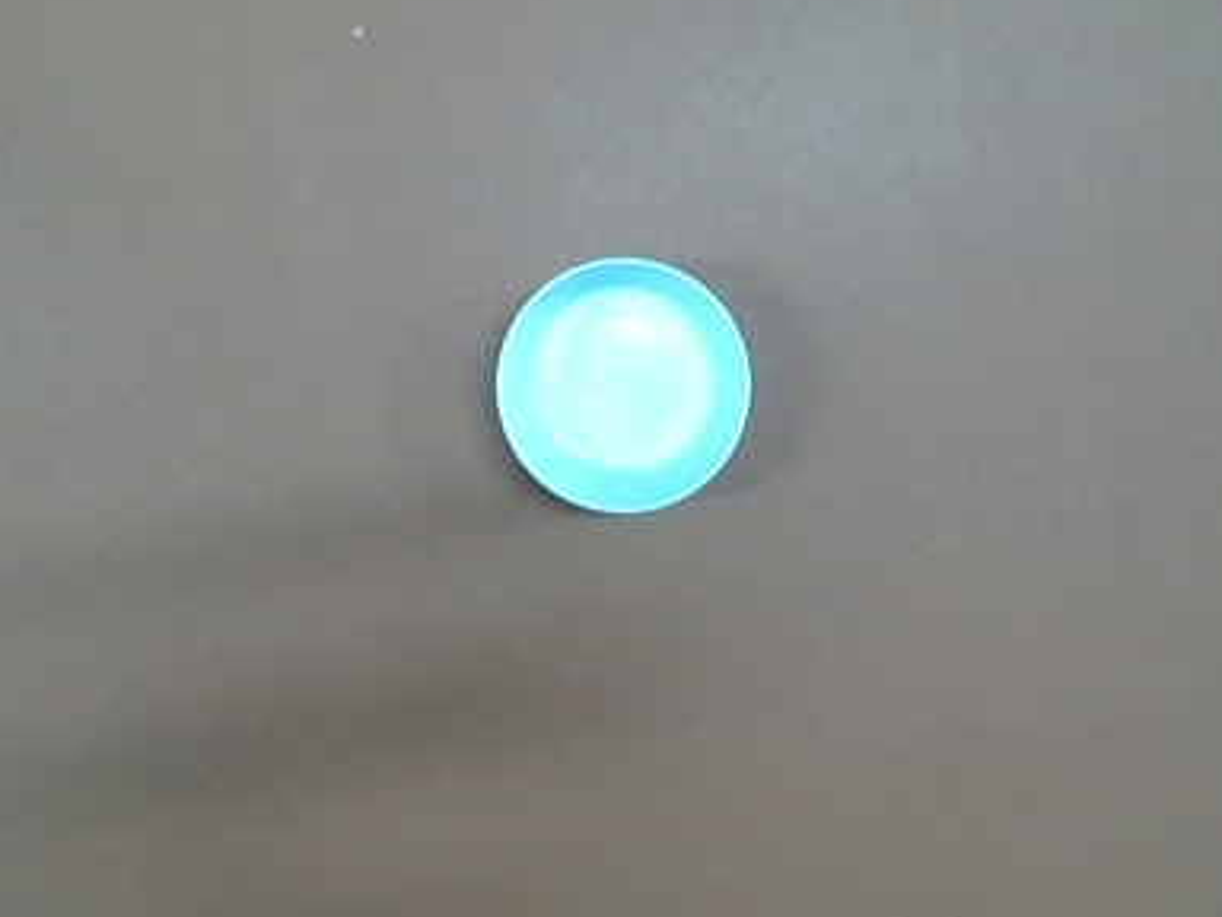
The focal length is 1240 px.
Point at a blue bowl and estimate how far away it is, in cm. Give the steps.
Location: (622, 358)
Opposite edges: (623, 259), (623, 514)
Size in the image = 514 − 259 = 255 px
Actual size ≈ 12.3 cm
Distance = focal length × actual size / size in the image = 1240 × 12.3 / 255 = 59.8 cm
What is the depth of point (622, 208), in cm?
61.0
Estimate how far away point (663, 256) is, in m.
0.614
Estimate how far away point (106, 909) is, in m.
0.678
